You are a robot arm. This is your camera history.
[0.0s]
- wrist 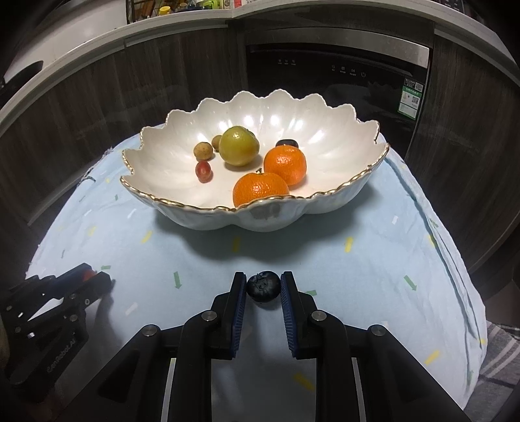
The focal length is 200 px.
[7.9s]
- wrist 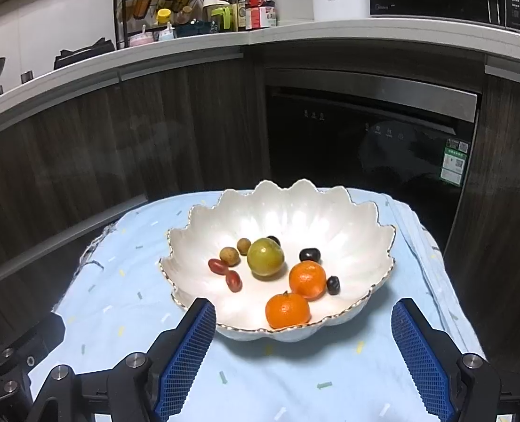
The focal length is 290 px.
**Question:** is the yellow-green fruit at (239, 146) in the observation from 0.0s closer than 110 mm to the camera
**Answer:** No.

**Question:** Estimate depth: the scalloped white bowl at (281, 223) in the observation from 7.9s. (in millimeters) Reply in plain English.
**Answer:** About 452 mm.

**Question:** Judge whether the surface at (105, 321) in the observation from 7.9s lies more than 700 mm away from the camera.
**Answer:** No.

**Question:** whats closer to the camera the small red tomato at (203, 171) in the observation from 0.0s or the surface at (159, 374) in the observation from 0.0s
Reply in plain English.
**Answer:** the surface at (159, 374) in the observation from 0.0s

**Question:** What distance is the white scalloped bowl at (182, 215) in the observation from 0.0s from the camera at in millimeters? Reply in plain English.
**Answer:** 116 mm or so.

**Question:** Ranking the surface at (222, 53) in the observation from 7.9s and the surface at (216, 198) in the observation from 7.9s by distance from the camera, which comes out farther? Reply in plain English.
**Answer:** The surface at (222, 53) in the observation from 7.9s is further.

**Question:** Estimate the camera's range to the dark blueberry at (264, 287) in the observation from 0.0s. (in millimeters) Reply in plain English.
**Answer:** 118 mm or so.

